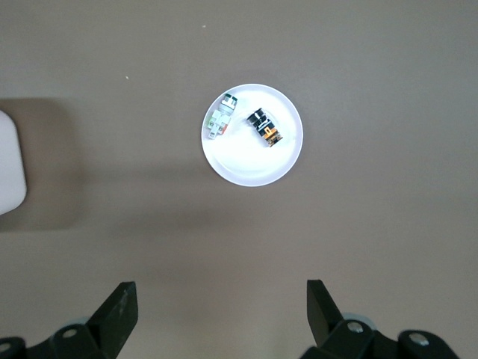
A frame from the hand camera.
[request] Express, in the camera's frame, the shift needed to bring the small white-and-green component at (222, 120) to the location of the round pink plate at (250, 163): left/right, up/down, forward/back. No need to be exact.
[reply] 5cm right, 7cm down, 4cm forward
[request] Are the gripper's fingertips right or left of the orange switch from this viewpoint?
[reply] Left
